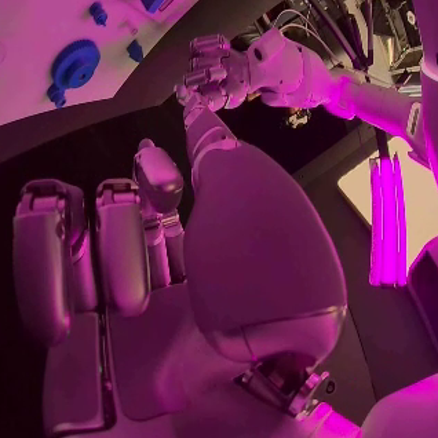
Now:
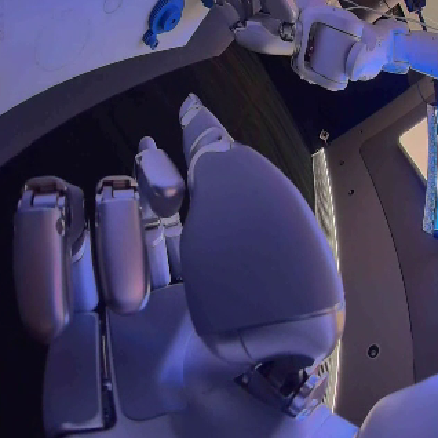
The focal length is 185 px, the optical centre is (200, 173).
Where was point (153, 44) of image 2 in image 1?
[59, 101]
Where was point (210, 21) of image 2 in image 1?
[141, 73]
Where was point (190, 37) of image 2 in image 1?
[119, 89]
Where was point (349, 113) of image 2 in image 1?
[288, 160]
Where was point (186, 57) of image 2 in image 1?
[115, 109]
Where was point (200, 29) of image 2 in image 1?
[129, 80]
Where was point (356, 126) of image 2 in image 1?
[295, 171]
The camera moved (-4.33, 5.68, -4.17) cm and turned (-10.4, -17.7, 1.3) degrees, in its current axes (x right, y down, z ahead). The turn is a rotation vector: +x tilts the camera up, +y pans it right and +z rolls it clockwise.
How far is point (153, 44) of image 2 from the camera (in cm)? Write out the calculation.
Match in image 1: (59, 101)
Lens distortion: too large to triangulate
Estimated depth: about 25.5 cm
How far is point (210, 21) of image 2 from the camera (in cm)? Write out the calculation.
Match in image 1: (141, 73)
Lens distortion: too large to triangulate
Estimated depth: about 39.1 cm
